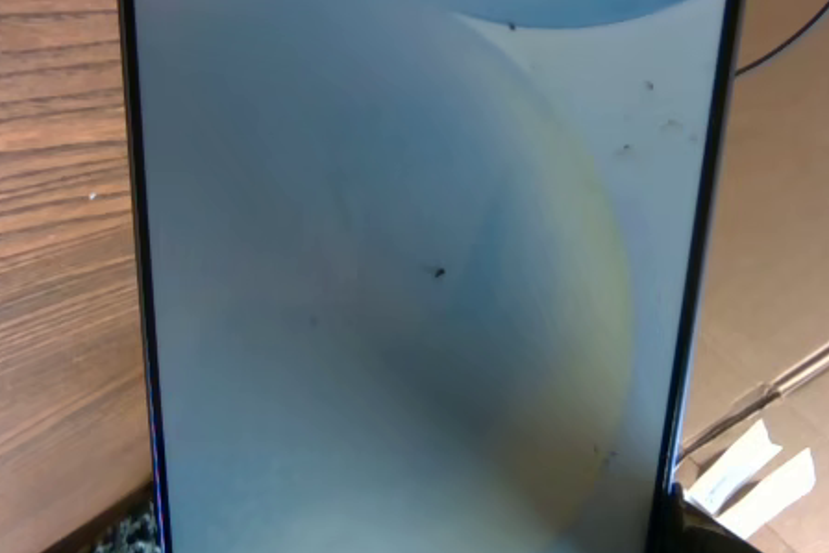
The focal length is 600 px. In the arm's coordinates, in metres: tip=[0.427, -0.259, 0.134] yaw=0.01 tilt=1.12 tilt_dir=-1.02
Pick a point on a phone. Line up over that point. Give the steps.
Phone: at (426, 143)
Going straight down, the gripper lands at: (411, 524)
Error right in the image ≈ 0.035 m
Error up in the image ≈ 0.035 m
Image right, in the arm's axes = (cos(yaw), sin(yaw)) = (cos(0.01), sin(0.01)) = (1.000, 0.010)
Image up, in the arm's axes = (-sin(yaw), cos(yaw)) = (-0.010, 1.000)
Move = error right * image right + error up * image up = 0.035 * (1.000, 0.010) + 0.035 * (-0.010, 1.000) = (0.035, 0.035) m
New position = tip + move = (0.427, -0.259) + (0.035, 0.035) = (0.462, -0.224) m
Length of the move = sqrt(0.035^2 + 0.035^2) = 0.049 m
Lined up already (within 0.02 m)? 0.049 >= 0.02, so no
